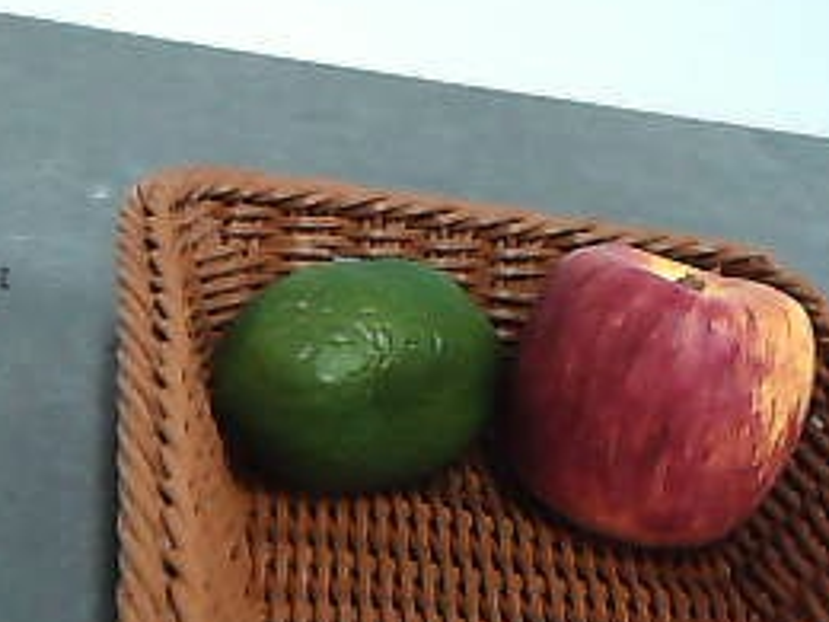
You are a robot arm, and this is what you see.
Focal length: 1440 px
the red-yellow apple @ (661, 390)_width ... 2.6 in
